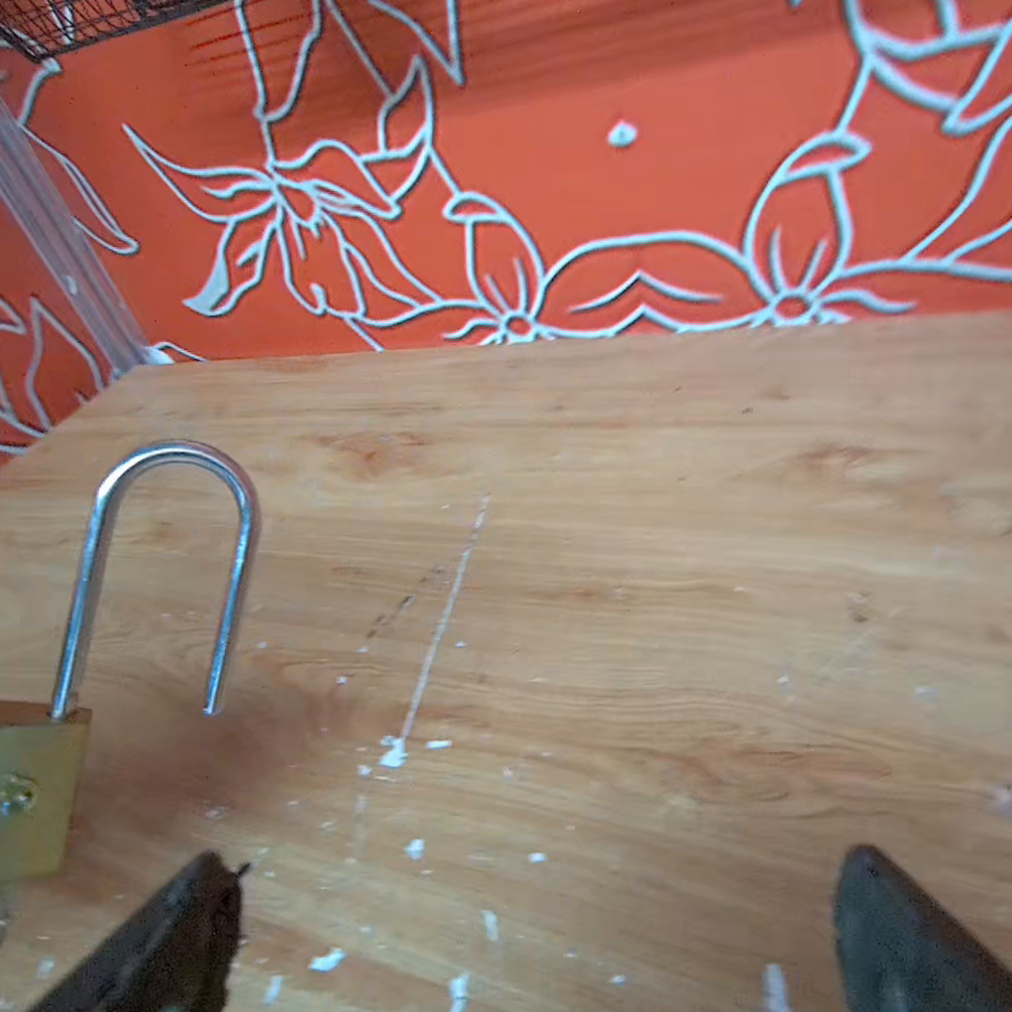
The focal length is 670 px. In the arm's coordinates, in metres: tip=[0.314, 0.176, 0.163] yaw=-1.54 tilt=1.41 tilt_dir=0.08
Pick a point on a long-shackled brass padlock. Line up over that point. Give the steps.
Long-shackled brass padlock: at (0, 746)
Spot straight below the gripper: below the picture
Gap right in the picture ~ -0.161 m
Gap up in the picture ~ 0.067 m
Picture right, in the arm's axes = (cos(yaw), sin(yaw)) = (cos(-1.54), sin(-1.54)) = (0.031, -1.000)
Picture up, in the arm's axes = (-sin(yaw), cos(yaw)) = (1.000, 0.031)
Move = gap right * picture right + gap up * picture up = -0.161 * (0.031, -1.000) + 0.067 * (1.000, 0.031) = (0.062, 0.163) m
Goal = tip + move = (0.314, 0.176) + (0.062, 0.163) = (0.376, 0.339) m
Length of the move = sqrt(0.062**2 + 0.163**2) = 0.174 m
Lined up to begin with (within 0.02 m)? 0.174 >= 0.02, so no
